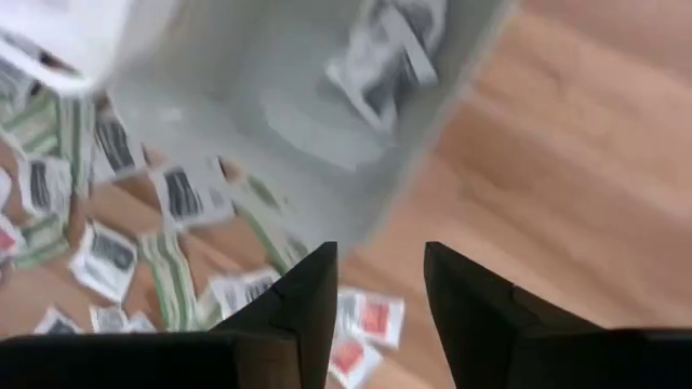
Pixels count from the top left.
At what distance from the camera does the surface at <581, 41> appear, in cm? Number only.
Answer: 18.3
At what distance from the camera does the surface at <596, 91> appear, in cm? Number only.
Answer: 18.4
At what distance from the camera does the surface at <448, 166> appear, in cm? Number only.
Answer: 20.6
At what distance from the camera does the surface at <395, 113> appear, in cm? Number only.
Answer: 20.6
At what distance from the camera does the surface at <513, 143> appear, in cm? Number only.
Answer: 19.7
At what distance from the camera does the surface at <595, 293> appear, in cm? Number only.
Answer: 19.9
